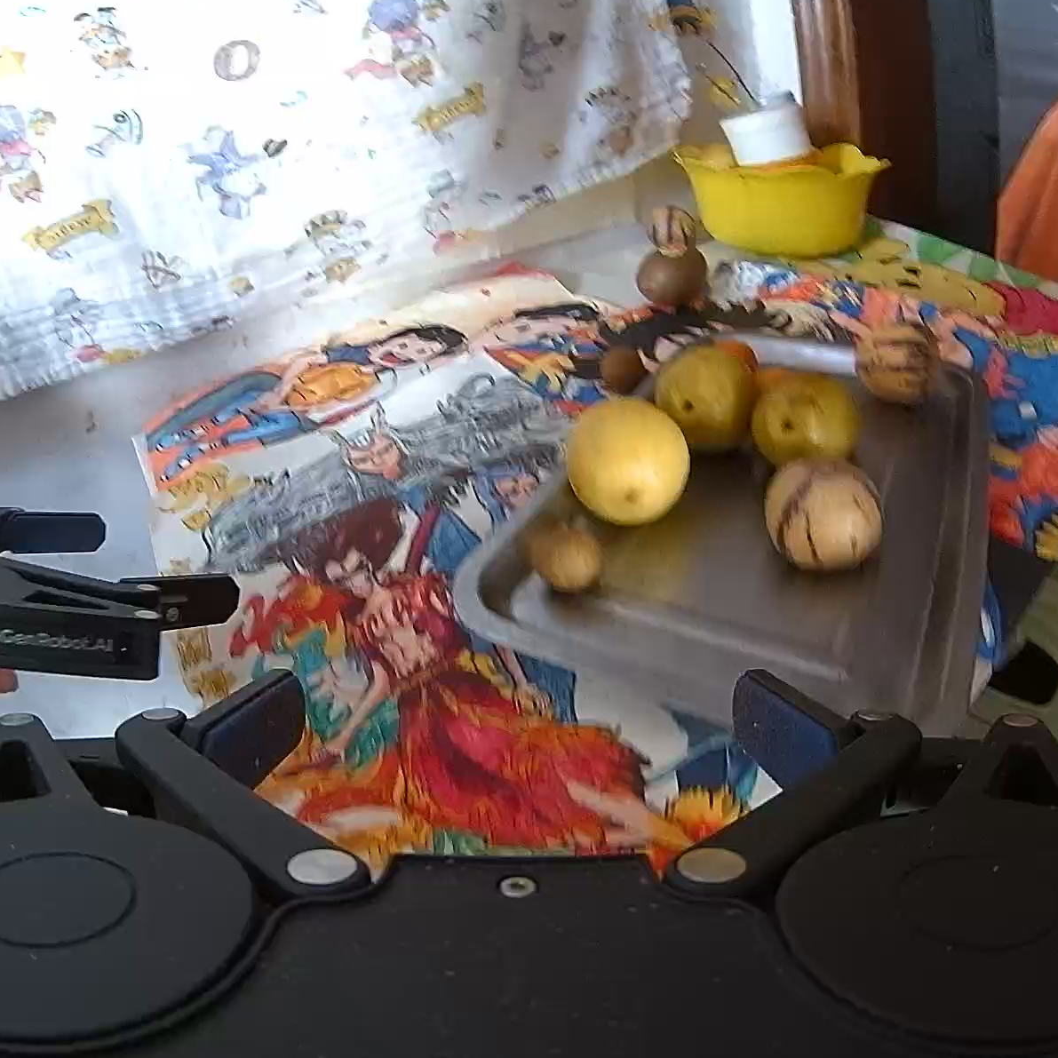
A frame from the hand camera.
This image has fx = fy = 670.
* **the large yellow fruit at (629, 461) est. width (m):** 0.055
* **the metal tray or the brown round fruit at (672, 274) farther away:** brown round fruit
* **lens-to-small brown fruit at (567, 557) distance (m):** 0.267
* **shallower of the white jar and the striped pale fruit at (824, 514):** striped pale fruit
